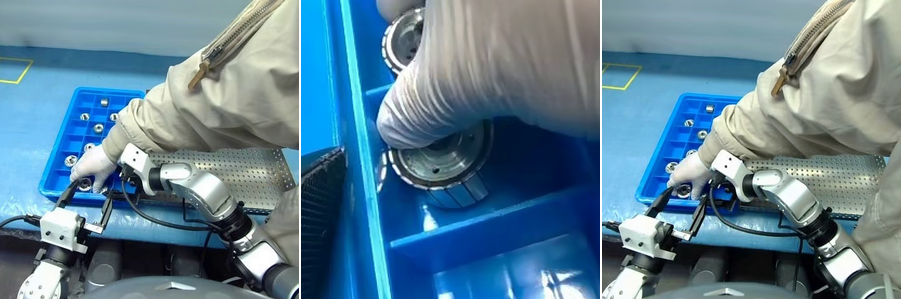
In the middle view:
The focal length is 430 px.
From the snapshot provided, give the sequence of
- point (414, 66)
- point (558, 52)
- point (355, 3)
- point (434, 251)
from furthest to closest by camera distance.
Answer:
point (355, 3), point (434, 251), point (414, 66), point (558, 52)

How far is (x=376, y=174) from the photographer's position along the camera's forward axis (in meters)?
0.12

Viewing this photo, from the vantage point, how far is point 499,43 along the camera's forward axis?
6.9cm

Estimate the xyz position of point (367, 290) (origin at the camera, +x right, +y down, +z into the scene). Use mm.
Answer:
(-18, 31, 96)

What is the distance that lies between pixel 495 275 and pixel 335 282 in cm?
5.8

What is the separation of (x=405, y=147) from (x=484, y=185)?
3.1cm

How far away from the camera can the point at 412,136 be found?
108 mm

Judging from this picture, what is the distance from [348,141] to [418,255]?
3.6cm

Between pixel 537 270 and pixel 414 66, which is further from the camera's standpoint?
pixel 537 270

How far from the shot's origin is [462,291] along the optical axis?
0.14 metres

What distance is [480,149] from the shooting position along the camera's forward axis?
12.8 centimetres

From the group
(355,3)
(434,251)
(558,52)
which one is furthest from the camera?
(355,3)

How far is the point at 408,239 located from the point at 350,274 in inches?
0.67

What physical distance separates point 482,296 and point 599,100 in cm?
8.9

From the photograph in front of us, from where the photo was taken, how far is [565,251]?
0.14m

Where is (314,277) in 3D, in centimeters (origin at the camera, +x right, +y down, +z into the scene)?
(-2.6, 2.5, 8.4)

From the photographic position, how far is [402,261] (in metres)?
0.11

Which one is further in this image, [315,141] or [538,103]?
[315,141]

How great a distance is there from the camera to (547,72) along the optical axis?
0.215 ft

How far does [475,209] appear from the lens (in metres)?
0.14

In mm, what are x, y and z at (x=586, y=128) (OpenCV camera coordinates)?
(23, -4, 72)

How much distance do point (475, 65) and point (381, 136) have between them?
5.8 centimetres

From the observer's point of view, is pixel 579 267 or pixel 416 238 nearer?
pixel 416 238
